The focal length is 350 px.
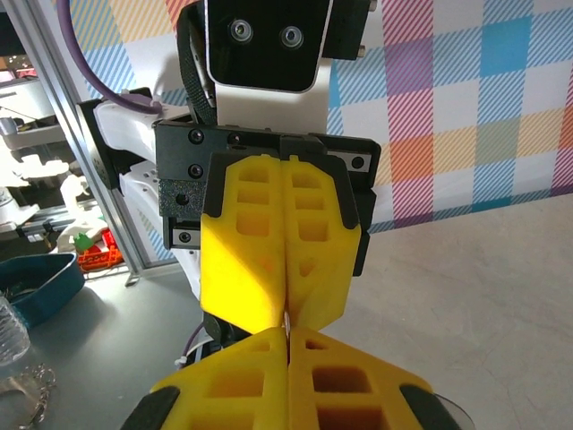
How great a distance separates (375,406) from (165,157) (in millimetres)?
124

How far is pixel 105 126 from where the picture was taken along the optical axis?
0.41 metres

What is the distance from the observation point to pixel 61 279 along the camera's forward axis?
25.78 inches

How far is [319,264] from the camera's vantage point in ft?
0.32

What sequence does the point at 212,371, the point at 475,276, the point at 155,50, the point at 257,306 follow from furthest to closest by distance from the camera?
1. the point at 155,50
2. the point at 475,276
3. the point at 257,306
4. the point at 212,371

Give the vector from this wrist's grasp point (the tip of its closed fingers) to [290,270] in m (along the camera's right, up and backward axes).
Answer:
(0.001, 0.021, -0.002)

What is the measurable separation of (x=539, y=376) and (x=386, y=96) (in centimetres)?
48.7

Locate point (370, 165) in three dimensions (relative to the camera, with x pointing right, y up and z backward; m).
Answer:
(0.042, 0.024, -0.167)

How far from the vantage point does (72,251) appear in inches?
33.15

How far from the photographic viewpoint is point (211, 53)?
13.0cm

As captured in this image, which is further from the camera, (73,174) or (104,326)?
(73,174)

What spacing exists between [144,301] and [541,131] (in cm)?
84.6

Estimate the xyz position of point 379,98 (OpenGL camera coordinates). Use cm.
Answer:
(17.9, 21.7, -64.9)

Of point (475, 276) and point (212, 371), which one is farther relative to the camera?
point (475, 276)

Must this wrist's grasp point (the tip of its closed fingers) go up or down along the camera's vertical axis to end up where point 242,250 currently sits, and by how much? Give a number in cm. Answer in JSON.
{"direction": "up", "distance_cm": 2.6}

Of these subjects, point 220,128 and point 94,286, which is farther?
point 94,286

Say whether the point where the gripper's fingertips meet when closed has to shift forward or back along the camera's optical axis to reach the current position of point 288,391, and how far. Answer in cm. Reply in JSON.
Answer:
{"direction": "back", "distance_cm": 3.0}

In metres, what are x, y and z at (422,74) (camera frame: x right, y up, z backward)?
(0.255, 0.258, -0.637)

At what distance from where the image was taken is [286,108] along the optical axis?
162 millimetres

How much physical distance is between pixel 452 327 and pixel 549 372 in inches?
4.27

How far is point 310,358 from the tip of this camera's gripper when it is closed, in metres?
0.02

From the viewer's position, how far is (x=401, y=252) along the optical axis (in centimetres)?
63.7

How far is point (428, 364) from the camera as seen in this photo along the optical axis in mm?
426

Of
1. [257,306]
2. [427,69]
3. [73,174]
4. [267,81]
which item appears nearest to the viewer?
[257,306]

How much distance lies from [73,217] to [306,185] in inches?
45.34

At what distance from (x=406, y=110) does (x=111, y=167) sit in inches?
20.45

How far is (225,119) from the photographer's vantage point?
0.17 meters
